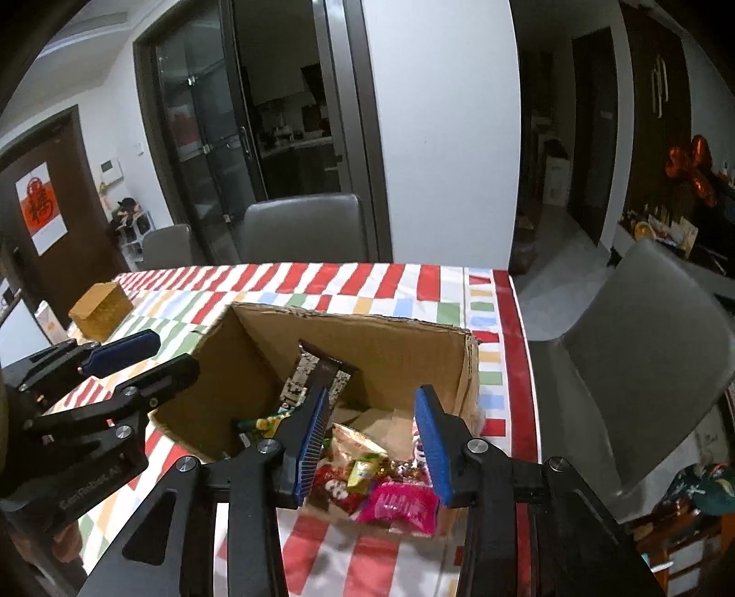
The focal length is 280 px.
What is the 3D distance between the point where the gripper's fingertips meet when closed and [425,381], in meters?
0.132

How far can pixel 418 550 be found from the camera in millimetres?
195

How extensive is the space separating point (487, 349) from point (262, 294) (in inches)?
16.77

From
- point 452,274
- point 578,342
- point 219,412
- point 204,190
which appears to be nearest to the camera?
point 219,412

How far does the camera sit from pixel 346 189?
147.7 centimetres

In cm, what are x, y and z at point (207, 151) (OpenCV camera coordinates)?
(-100.1, -100.8, 130.0)

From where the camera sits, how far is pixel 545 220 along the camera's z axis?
7.660ft

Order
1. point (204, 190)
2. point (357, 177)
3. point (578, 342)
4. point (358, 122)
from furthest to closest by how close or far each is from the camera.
point (204, 190) → point (357, 177) → point (358, 122) → point (578, 342)

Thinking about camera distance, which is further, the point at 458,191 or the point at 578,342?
the point at 458,191

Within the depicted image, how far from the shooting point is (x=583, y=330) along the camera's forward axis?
0.540m

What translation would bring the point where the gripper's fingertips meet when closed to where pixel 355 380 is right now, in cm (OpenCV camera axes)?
(-1.7, 2.9, 15.3)

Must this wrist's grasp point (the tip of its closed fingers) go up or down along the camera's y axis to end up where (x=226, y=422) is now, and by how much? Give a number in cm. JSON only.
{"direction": "down", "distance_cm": 7.5}

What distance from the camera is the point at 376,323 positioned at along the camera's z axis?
0.220 m

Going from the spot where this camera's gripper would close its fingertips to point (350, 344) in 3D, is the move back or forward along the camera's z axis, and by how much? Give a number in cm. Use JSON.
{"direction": "forward", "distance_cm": 11.5}

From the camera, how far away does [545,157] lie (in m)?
2.351

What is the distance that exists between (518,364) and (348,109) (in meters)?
1.330

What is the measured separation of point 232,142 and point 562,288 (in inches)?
87.13

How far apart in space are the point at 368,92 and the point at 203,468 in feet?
4.160

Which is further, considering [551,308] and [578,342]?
[551,308]

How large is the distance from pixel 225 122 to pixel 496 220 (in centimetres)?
154.3

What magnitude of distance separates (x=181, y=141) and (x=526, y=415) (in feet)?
7.016

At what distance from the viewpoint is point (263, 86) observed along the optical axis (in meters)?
2.486

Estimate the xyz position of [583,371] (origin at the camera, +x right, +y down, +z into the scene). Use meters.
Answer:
(0.516, 0.134, 0.543)

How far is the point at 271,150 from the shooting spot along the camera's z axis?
2.886 meters

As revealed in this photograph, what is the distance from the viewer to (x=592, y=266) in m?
1.692

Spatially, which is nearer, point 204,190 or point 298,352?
point 298,352

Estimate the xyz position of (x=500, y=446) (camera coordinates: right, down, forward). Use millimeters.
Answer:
(140, 142, 262)
